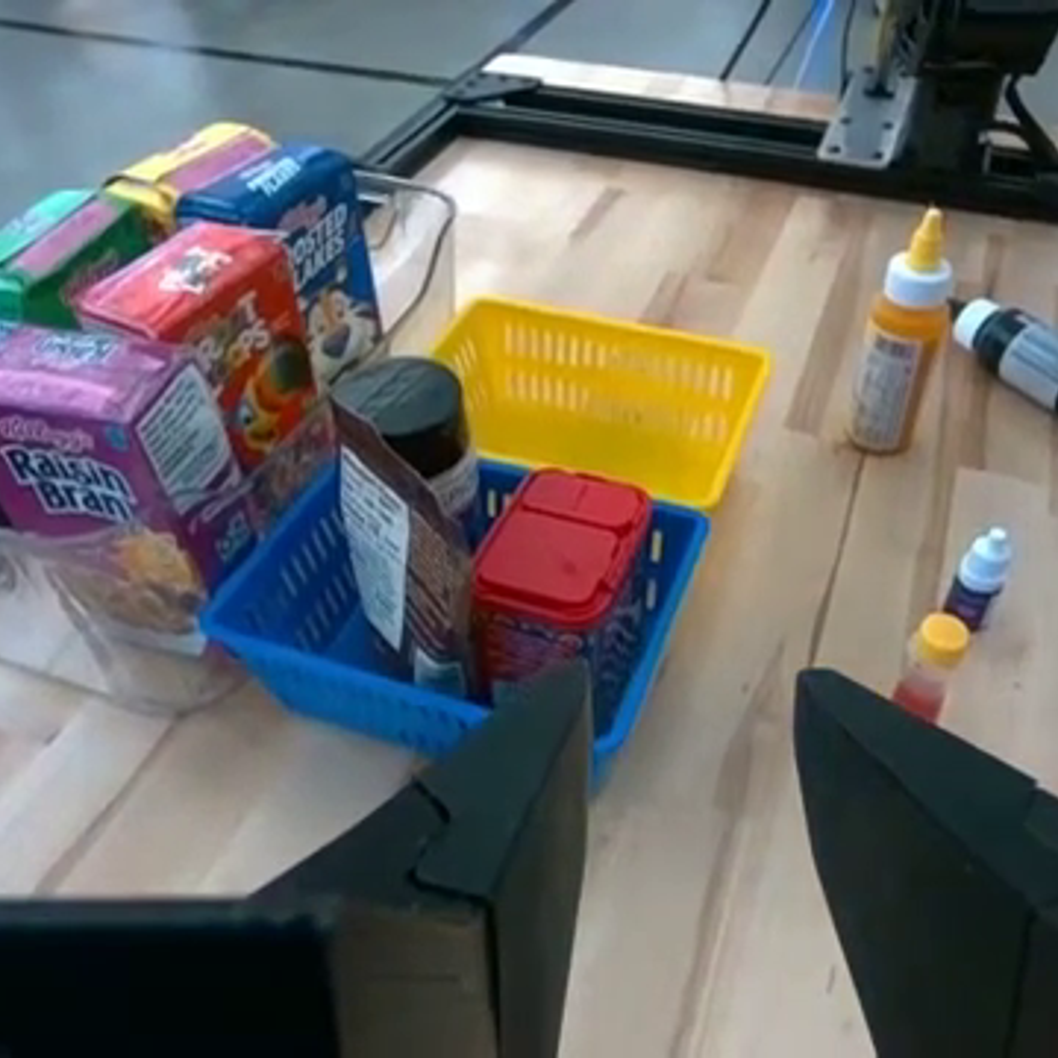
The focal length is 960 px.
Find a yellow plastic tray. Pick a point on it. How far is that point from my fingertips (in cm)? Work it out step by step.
Where the fingertips would meet: at (696, 704), depth ≈ 11.0 cm
Yellow plastic tray: at (609, 398), depth ≈ 47.4 cm
Ahead = object depth - fingertip depth = 47.4 - 11.0 = 36.4 cm
Right of the fingertips ≈ -0.9 cm
Down from the fingertips ≈ -8.8 cm
Total distance = √(ahead² + right² + down²) = √(36.4² + (-0.9)² + (-8.8)²) = 37.5 cm
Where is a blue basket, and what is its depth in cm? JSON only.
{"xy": [283, 615], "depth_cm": 35.2}
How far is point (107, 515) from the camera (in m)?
0.323
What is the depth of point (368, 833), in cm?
6.7
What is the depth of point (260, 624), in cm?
34.1
